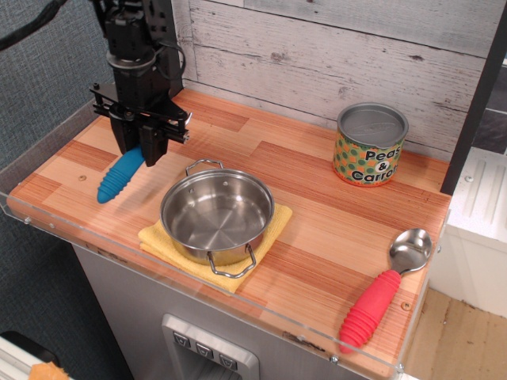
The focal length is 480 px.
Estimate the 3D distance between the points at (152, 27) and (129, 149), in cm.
13.8
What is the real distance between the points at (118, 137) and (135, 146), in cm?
2.8
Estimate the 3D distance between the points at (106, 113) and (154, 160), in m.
0.063
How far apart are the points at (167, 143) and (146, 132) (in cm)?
3.7
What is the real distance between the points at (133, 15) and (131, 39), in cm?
2.0
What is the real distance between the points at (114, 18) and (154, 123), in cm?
9.7
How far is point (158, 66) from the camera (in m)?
0.424
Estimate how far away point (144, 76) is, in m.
0.409
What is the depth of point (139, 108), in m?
0.426
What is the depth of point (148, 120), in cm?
44.7
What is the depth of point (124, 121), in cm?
45.3
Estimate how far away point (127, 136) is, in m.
0.466
